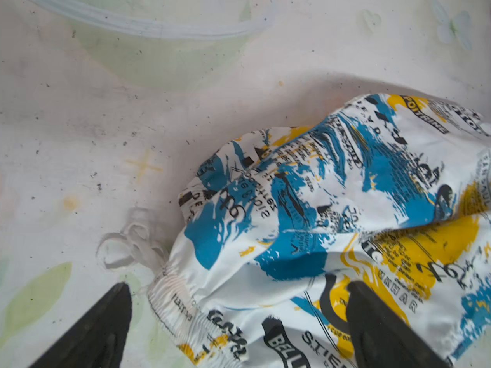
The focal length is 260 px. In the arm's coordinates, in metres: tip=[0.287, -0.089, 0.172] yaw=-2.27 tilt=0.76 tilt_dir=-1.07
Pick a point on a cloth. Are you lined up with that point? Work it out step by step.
Cloth: pixel (409, 198)
Where the gripper would land, going straight down: (194, 261)
Error right in the picture ≈ 0.186 m
Error up in the picture ≈ 0.040 m
Picture right, in the arm's axes = (cos(yaw), sin(yaw)) = (cos(-2.27), sin(-2.27)) = (-0.644, -0.765)
Picture up, in the arm's axes = (-sin(yaw), cos(yaw)) = (0.765, -0.644)
Move = error right × picture right + error up × picture up = 0.186 × (-0.644, -0.765) + 0.040 × (0.765, -0.644) = (-0.089, -0.168) m
Goal = tip + move = (0.287, -0.089) + (-0.089, -0.168) = (0.198, -0.257) m
Length of the move = √((-0.089)² + (-0.168)²) = 0.190 m
Lined up (within 0.02 m)? 0.190 ≥ 0.02, so no
